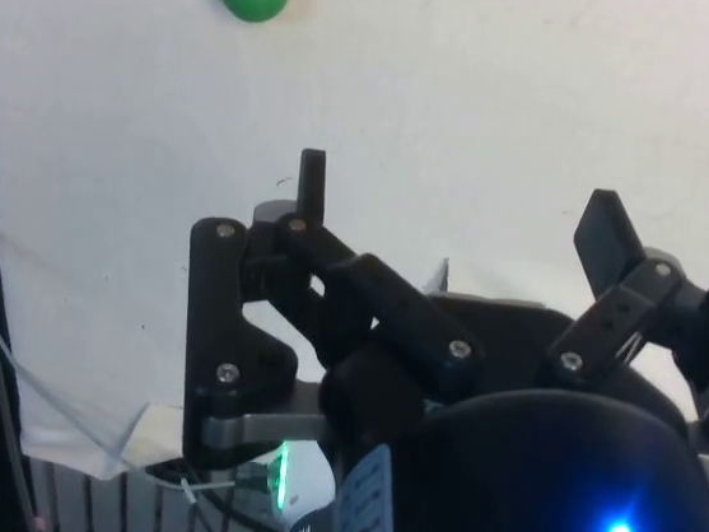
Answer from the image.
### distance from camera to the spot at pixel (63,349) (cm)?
73.1 cm

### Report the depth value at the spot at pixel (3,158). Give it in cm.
59.7 cm

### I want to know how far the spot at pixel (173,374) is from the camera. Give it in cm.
75.1 cm

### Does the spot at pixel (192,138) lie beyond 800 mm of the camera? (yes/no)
No

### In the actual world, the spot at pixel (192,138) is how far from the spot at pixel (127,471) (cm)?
44.3 cm

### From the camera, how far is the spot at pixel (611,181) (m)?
0.605 m

